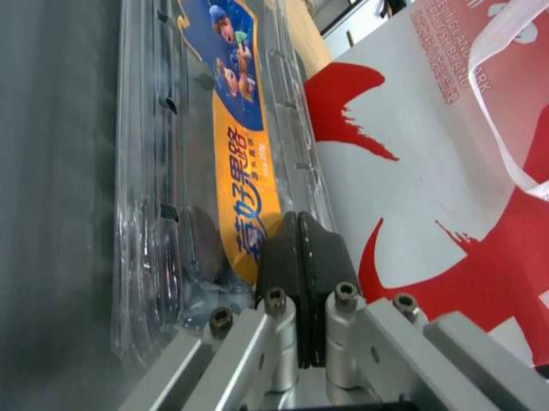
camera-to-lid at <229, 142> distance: 14.3 centimeters
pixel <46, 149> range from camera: 9.5 centimeters
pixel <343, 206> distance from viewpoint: 31.3 centimeters
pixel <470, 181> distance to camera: 24.0 centimeters
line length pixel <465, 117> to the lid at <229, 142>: 22.2 centimeters
